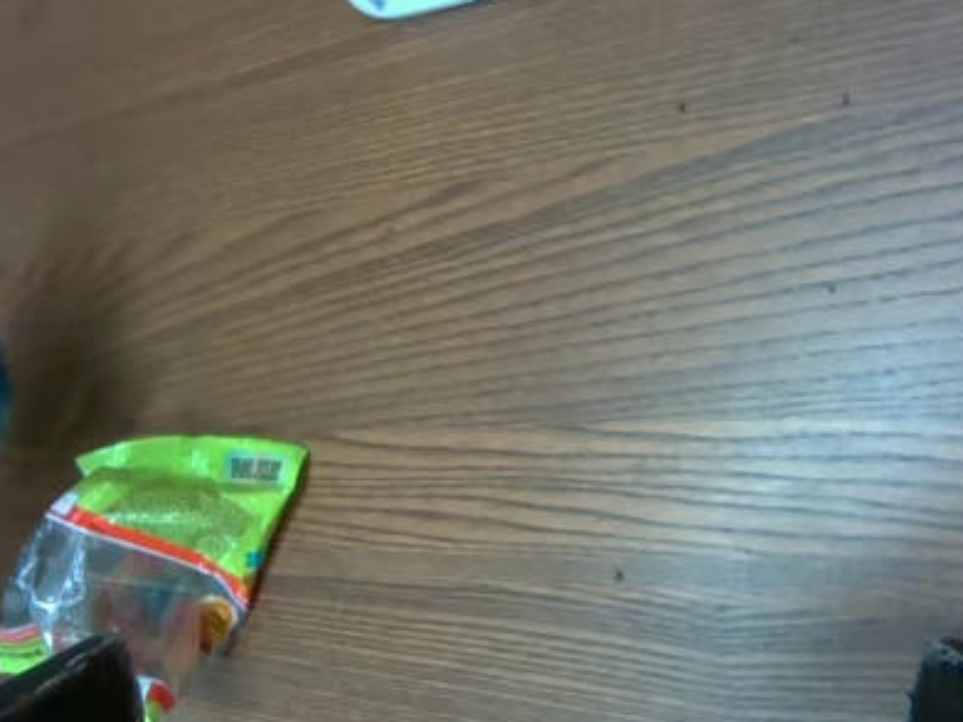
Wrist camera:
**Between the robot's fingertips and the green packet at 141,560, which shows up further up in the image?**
the green packet at 141,560

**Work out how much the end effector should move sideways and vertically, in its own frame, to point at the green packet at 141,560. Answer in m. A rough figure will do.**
0.18 meters to the left, 0.16 meters down

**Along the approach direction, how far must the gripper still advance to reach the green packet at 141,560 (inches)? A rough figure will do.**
9 inches

